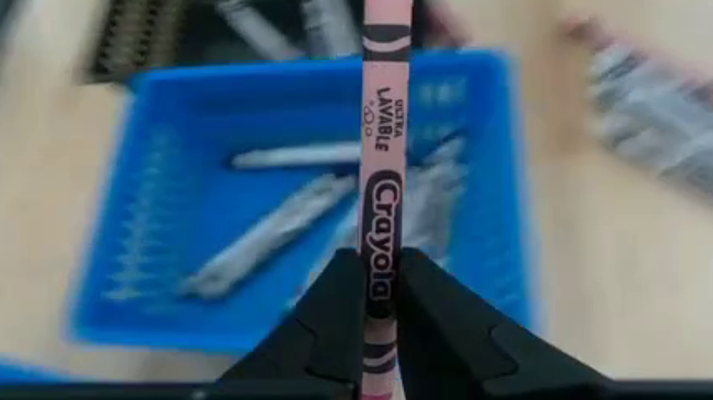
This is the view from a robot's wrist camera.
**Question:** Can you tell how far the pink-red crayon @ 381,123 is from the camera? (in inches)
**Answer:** The pink-red crayon @ 381,123 sits about 3.8 inches away.

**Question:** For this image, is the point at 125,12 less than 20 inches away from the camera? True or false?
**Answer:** True

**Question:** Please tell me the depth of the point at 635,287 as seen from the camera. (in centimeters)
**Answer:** It's roughly 21.6 centimeters from the lens.

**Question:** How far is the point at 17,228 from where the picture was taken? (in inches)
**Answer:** 10.3 inches.

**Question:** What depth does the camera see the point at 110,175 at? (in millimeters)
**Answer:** 198 millimeters or so.

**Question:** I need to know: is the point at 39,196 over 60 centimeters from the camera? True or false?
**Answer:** False

